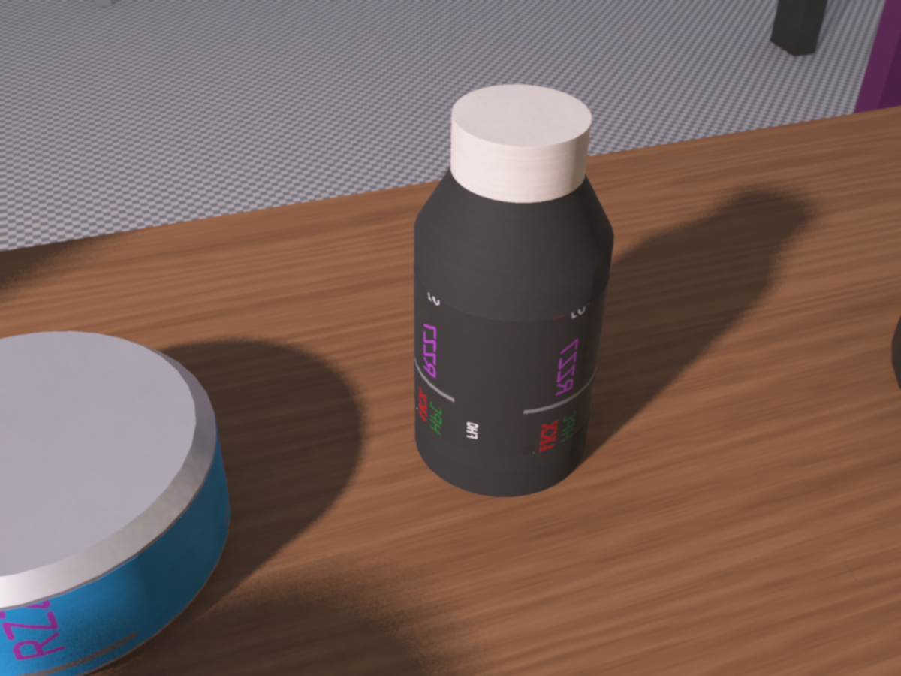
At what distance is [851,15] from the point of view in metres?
2.85

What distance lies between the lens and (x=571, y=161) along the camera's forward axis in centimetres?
21.1

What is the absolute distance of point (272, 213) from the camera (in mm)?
362

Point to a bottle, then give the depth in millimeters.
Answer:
(510, 294), 217 millimeters

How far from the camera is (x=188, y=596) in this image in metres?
0.22

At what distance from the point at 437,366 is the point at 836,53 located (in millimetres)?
2701

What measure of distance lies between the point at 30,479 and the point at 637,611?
0.14 m

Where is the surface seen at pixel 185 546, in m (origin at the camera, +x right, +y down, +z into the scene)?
(-0.057, 0.045, 0.215)

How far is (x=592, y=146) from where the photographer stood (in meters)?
2.20

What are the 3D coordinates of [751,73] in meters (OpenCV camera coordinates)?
(0.755, -0.661, 2.517)

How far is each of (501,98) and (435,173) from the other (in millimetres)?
1889

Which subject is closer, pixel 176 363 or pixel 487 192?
pixel 487 192

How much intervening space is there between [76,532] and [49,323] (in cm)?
12.8

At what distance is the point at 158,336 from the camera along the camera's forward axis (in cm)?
30.5

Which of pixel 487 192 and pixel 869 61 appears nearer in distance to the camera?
pixel 487 192

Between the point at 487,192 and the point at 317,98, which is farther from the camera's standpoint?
the point at 317,98

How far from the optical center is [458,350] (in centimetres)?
23.1

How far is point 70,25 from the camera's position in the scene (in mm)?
2684
